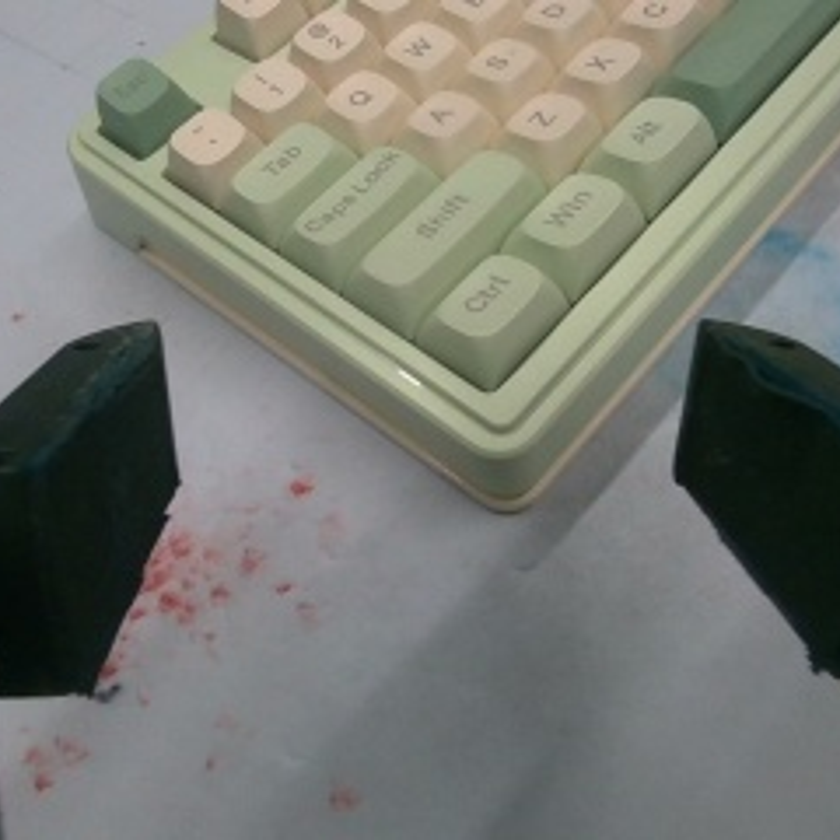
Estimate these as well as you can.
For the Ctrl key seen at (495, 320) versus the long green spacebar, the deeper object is the long green spacebar.
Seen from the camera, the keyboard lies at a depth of 5.7 inches.
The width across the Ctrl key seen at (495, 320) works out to 0.9 inches.
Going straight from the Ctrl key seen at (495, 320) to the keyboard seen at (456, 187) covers 1.3 inches.
